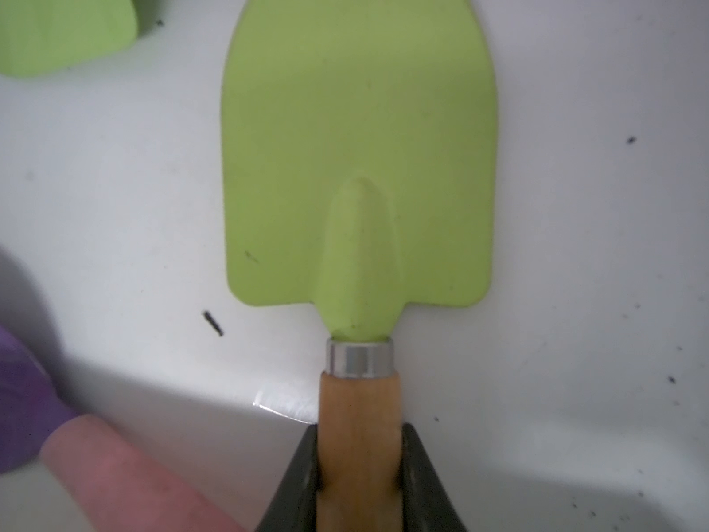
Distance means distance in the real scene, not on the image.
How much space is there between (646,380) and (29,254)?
0.659ft

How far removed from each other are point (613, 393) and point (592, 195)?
0.170 ft

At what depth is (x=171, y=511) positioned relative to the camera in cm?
9.6

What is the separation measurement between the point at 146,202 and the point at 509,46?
115 mm

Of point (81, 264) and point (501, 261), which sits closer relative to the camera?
point (501, 261)

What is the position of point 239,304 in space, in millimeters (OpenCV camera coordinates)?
(-37, 12, 97)

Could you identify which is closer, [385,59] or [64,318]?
[385,59]

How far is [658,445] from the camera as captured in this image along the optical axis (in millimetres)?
80

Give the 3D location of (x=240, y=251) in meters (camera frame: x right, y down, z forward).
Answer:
(-0.032, -0.004, 0.084)

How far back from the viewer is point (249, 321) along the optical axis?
0.319ft

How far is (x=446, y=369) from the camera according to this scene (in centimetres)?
8.8

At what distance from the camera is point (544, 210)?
0.258ft

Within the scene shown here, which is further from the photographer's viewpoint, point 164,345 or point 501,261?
point 164,345

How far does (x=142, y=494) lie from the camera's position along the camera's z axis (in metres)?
0.10

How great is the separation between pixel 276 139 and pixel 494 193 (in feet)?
0.20

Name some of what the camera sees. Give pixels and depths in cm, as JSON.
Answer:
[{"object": "pale green wooden-handled shovel", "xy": [358, 161], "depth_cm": 7.9}]

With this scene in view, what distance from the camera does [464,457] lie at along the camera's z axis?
9.0cm

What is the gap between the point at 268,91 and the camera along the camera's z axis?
8.1 cm
